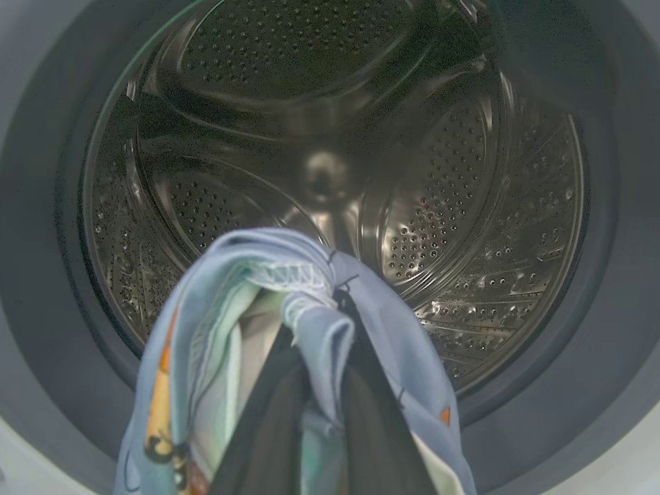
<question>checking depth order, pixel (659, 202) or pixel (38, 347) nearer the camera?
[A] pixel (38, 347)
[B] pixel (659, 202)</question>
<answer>B</answer>
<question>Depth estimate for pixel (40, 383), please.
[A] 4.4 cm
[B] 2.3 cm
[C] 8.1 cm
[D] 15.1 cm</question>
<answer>D</answer>
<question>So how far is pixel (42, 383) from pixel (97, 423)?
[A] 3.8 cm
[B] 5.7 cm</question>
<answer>A</answer>
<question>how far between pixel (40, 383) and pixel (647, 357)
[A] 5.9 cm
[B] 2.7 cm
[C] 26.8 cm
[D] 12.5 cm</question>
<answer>C</answer>
